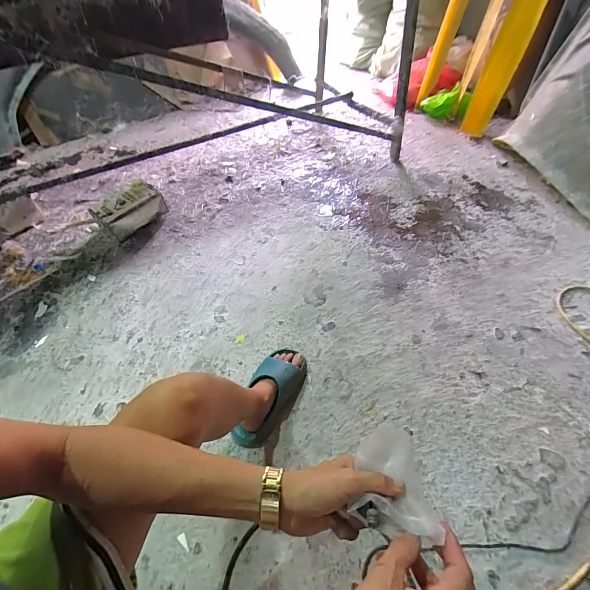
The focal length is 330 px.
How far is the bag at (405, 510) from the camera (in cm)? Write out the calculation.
Edges: (381, 424), (426, 548)
Physical size ≈ 13.9 cm
Size in the image = sqrt((426 - 381)^2 + (548 - 424)^2) = 132 px
Depth = focal length * physical size / size in the image = 330 * 13.9 / 132 = 34.8 cm
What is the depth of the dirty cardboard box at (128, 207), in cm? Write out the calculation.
Edges: (100, 228), (158, 190)
Physical size ≈ 27.8 cm
Size in the image = sqrt((158 - 100)^2 + (228 - 190)^2) = 69 px
Depth = focal length * physical size / size in the image = 330 * 27.8 / 69 = 133.0 cm
